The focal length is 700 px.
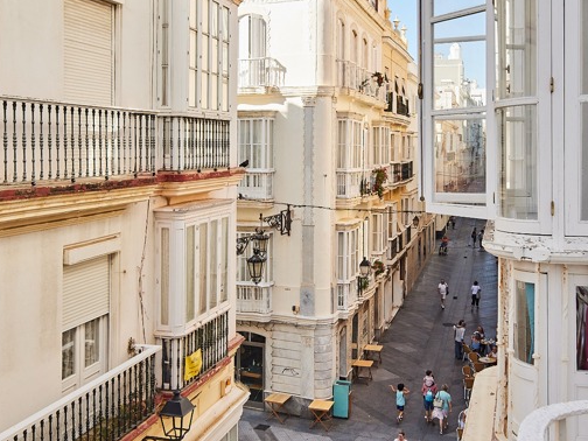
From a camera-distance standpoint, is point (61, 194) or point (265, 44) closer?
point (61, 194)

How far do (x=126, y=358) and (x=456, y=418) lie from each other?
15.1 meters

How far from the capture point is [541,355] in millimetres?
7687

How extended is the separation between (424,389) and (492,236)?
14.2 metres

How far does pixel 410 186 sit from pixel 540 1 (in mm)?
31523

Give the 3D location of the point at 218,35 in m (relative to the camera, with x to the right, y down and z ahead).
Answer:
(-1.17, -2.90, 11.16)

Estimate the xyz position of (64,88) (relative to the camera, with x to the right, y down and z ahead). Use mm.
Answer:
(-2664, -1541, 8395)

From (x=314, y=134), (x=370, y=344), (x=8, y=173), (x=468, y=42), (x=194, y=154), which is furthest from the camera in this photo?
(x=370, y=344)

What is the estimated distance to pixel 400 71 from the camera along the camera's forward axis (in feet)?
126

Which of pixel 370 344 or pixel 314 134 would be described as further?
pixel 370 344

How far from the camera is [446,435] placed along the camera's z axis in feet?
67.5

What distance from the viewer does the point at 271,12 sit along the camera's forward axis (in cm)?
2342

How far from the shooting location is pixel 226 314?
11.5 m

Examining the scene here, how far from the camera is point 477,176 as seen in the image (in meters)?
8.82

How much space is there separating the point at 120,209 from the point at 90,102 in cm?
138

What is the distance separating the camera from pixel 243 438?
20.9 meters

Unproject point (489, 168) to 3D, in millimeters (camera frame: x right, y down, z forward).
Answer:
(2364, -629, 8378)

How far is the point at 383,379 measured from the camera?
2596 centimetres

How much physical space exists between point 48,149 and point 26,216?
849 millimetres

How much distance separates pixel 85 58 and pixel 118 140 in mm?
1077

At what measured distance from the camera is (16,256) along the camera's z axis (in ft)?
24.3

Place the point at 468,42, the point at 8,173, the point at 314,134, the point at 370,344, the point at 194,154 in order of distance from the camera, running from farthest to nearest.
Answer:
the point at 370,344, the point at 314,134, the point at 194,154, the point at 468,42, the point at 8,173

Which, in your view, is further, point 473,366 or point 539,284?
point 473,366
